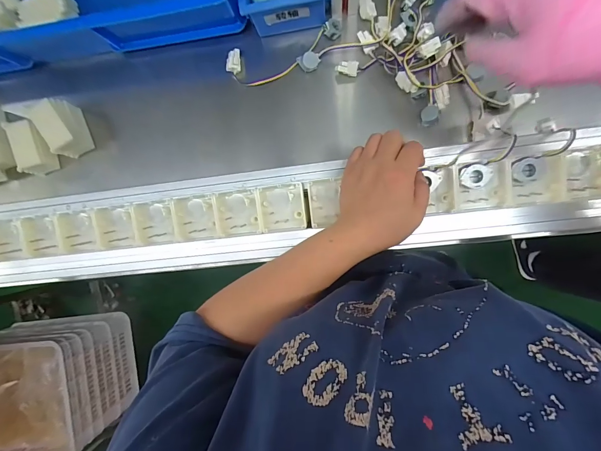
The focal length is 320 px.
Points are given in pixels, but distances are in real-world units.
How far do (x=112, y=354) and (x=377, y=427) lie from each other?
1.301 metres

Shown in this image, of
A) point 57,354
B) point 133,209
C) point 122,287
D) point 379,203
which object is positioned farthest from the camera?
point 122,287

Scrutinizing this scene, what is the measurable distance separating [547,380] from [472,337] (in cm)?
4.2

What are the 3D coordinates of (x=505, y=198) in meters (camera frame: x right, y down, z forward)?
(0.212, -0.028, 0.329)

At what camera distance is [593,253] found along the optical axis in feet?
2.599

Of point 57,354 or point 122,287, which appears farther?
point 122,287

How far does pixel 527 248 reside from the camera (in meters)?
1.107

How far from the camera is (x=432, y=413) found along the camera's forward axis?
18.8 cm

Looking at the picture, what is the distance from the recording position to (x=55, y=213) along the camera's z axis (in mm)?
392

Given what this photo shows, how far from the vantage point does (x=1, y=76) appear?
568 millimetres

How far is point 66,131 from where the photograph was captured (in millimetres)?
487

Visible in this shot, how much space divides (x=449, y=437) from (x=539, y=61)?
0.239 meters

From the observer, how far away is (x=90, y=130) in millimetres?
538

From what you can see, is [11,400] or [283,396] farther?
[11,400]

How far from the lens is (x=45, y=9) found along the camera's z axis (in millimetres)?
486

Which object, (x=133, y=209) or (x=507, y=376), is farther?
(x=133, y=209)

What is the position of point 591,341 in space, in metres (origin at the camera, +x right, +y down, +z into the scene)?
(0.187, 0.074, 0.205)

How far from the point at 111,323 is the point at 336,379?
1.309 meters

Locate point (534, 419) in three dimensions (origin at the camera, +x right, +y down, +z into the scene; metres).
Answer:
(0.122, 0.102, 0.167)

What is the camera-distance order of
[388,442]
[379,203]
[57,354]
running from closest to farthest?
1. [388,442]
2. [379,203]
3. [57,354]

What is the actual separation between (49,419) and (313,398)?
4.359 feet

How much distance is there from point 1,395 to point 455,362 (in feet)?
4.583

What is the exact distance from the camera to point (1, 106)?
60.3 cm
